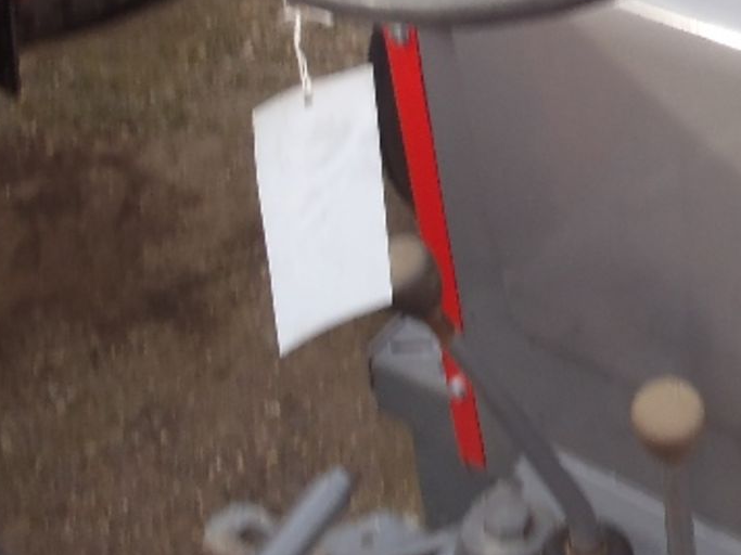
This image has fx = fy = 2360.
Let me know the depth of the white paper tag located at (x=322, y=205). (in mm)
1158 millimetres
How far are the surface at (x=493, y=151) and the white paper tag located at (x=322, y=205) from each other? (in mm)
185 millimetres
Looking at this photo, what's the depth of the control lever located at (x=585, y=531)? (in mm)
1297 millimetres
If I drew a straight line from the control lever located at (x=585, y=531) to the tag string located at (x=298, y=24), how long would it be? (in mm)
348 millimetres
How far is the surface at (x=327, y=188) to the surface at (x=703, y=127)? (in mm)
191 millimetres
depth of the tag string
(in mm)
1133 millimetres
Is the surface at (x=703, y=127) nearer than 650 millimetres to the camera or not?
No
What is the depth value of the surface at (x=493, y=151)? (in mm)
1327 millimetres
